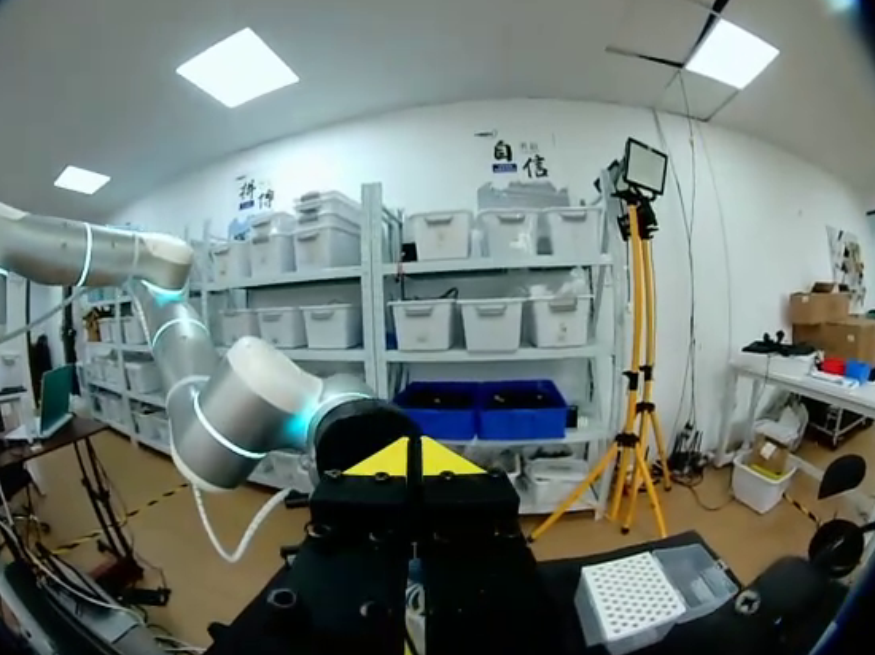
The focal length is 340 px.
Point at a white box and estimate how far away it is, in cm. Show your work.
Location: (331, 325)
Opposite edges: (331, 304), (331, 347)
Apparent size = 347 - 304 = 43 px
Actual size ≈ 22.5 cm
Depth = focal length · actual size / apparent size = 340 · 22.5 / 43 = 177.9 cm
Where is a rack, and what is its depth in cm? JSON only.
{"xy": [381, 274], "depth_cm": 160.3}
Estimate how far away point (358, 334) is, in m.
1.83
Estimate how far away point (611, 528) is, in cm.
127.5
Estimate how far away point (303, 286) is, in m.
2.17
